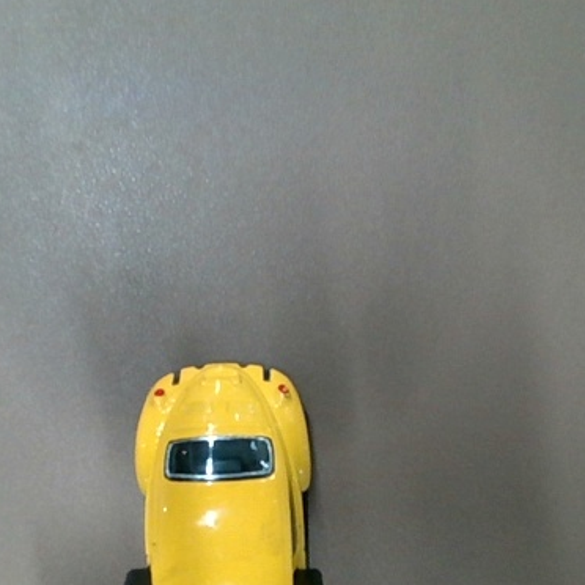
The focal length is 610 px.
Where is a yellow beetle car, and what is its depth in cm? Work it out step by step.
Position in the image: (222, 459)
Edge pixels: (147, 550), (304, 550)
Size in the image = 304 − 147 = 157 px
Physical size ≈ 3.9 cm
Distance = focal length × physical size / size in the image = 610 × 3.9 / 157 = 15.2 cm
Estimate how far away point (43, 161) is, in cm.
16.7
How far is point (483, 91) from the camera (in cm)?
17.1
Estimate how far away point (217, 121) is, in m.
0.168
